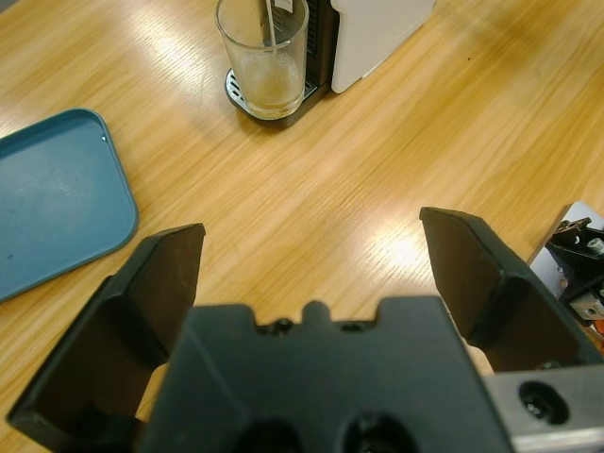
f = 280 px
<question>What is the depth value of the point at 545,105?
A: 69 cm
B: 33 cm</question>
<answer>B</answer>
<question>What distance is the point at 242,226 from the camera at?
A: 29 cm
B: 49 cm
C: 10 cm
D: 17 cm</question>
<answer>A</answer>
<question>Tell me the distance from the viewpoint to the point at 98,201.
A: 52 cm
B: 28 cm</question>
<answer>B</answer>
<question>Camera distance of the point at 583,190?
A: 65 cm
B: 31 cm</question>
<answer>B</answer>
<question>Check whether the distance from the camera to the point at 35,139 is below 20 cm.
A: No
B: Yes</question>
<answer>A</answer>
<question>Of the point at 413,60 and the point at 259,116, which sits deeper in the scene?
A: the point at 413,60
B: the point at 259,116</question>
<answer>A</answer>
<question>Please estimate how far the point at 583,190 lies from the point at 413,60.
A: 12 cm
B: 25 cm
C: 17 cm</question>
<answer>B</answer>
